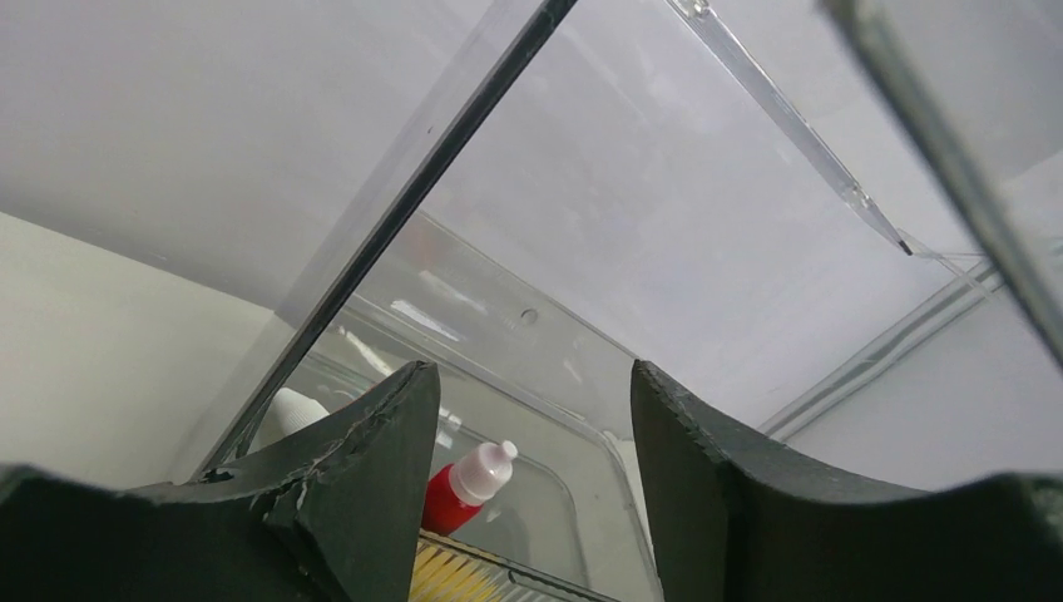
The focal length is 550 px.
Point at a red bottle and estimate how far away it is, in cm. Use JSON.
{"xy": [470, 479], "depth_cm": 19.0}
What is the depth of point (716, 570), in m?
0.078
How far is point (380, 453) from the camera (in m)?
0.094
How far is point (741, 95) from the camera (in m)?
0.400
